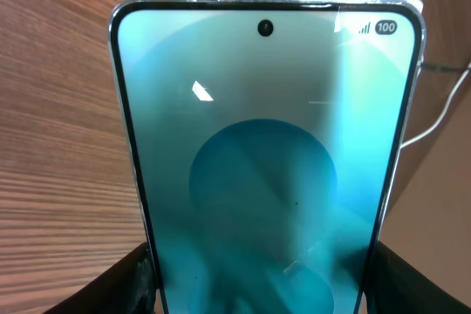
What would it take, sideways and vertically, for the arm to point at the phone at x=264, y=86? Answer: right by 0 cm; up by 6 cm
